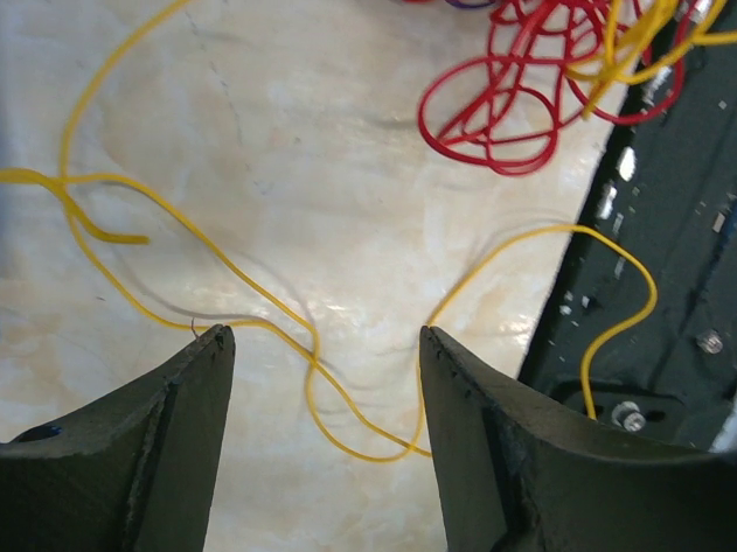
**Question:** is the camera less than 10 centimeters away from the spot at pixel (x=410, y=357)
(Y/N)
**Answer:** N

**Question:** Between the spot at pixel (x=280, y=214) and the spot at pixel (x=405, y=361), which is further from where the shot was taken? Tell me briefly.
**Answer:** The spot at pixel (x=405, y=361).

**Question:** Checking: how far is the spot at pixel (x=391, y=268) from my camera right now in cm? A rough figure will do. Tell me briefly.
**Answer:** 20 centimeters or so.

**Question:** how far apart the spot at pixel (x=410, y=357) and the spot at pixel (x=391, y=268)
[cm] A rough figure will do. Tell me briefly.
**Answer:** I'd say 4 centimeters.

